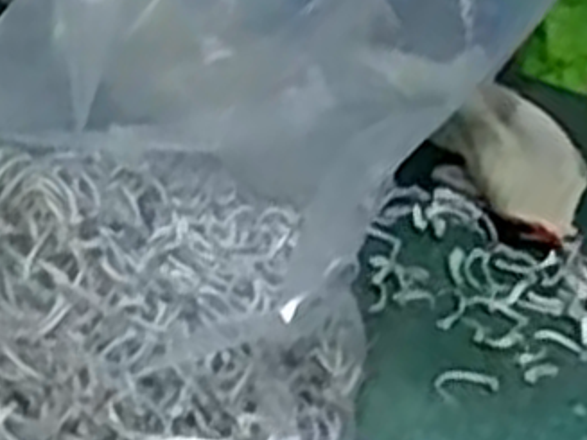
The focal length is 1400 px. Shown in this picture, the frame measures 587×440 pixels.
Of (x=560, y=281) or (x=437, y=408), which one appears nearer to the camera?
(x=437, y=408)

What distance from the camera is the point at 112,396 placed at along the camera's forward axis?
1.899 feet

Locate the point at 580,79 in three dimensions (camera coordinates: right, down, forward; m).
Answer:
(0.407, -0.199, 2.002)

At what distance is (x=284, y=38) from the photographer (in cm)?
85.9

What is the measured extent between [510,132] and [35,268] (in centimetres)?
32.9

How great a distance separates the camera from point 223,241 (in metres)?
0.65

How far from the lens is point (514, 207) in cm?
81.4

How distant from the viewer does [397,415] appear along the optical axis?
2.185 feet

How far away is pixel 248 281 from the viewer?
2.060 ft

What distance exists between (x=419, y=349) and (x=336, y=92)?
0.19 meters

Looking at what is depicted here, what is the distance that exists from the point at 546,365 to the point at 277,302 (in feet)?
0.54

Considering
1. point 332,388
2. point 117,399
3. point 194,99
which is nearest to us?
point 117,399

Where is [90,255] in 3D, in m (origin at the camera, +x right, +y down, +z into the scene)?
(-0.087, 0.015, 0.598)

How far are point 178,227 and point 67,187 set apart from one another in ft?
0.20

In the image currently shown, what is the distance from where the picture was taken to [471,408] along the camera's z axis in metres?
0.68

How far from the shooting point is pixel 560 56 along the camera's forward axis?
6.428 feet

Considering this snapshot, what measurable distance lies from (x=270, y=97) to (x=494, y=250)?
0.17 m

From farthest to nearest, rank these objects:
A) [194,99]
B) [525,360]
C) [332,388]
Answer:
[194,99] > [525,360] > [332,388]

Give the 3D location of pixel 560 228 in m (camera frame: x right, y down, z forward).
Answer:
(0.151, 0.005, 0.806)

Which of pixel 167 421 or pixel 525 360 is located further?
pixel 525 360

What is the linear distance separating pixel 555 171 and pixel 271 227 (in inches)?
8.34

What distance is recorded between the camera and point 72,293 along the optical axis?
589 mm
